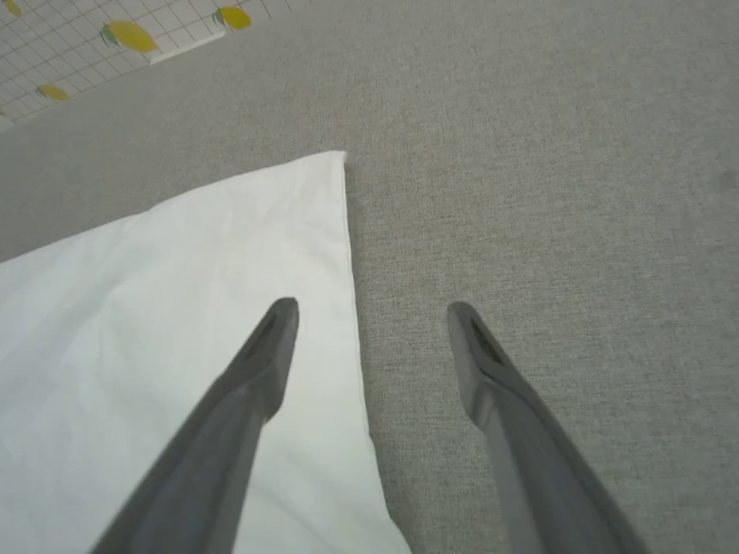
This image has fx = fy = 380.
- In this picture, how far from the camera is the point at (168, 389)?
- approx. 20.1cm
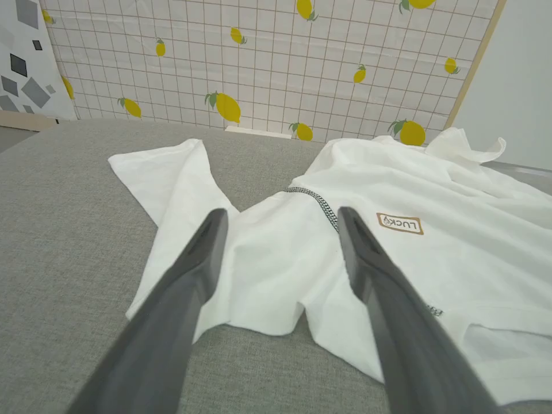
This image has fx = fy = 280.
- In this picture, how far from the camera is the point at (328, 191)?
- approx. 28.1cm
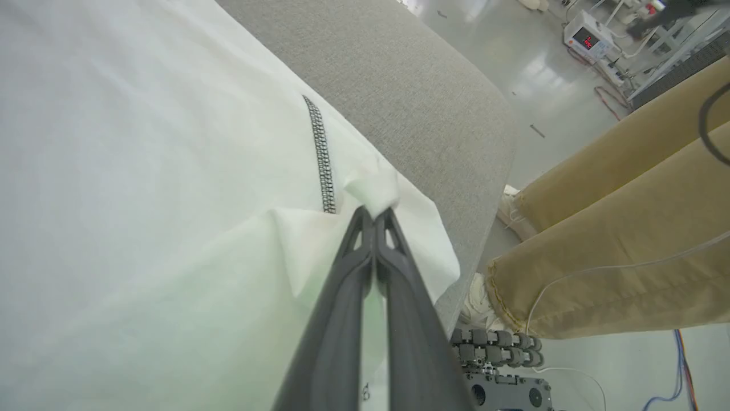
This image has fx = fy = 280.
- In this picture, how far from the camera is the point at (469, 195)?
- approx. 24.4cm
